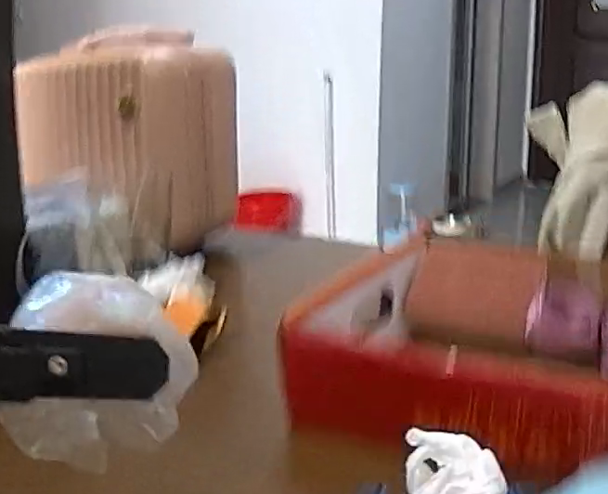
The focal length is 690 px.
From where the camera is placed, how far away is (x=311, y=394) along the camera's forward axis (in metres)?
0.40

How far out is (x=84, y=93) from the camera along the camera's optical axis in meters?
0.72

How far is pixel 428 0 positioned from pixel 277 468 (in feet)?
10.42

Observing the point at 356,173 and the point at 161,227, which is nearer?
the point at 161,227

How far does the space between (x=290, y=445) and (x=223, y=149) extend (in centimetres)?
44.8

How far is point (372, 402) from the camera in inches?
15.08

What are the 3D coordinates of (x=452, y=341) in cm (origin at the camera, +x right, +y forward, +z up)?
(11.5, 52.4, -7.3)

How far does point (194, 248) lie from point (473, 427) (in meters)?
0.52

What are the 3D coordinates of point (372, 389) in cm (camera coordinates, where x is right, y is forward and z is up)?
(3.8, 37.9, -7.9)

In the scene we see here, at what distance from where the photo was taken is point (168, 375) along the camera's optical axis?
0.657ft

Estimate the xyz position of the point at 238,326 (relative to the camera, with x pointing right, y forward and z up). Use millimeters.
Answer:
(-57, 586, -66)

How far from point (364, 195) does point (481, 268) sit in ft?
8.43

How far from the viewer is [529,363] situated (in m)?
0.48

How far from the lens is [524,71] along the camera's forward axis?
4.51 meters

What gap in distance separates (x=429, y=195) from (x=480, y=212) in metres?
0.59

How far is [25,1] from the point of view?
4067 mm

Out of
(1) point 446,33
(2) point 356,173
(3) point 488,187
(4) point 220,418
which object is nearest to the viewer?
(4) point 220,418

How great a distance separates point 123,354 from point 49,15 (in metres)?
4.35

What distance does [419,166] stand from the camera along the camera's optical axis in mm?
3389

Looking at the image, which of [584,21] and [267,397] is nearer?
[267,397]

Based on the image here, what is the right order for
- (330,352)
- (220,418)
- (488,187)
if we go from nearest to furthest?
(330,352) → (220,418) → (488,187)

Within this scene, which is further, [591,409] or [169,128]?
[169,128]

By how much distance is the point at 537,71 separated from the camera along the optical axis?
4.58 metres
